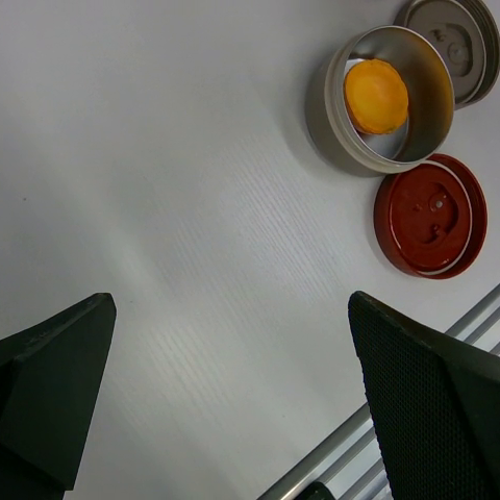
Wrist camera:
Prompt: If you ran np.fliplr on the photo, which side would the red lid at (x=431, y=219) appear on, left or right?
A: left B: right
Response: A: left

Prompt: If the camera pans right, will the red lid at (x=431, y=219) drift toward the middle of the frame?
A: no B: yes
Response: B: yes

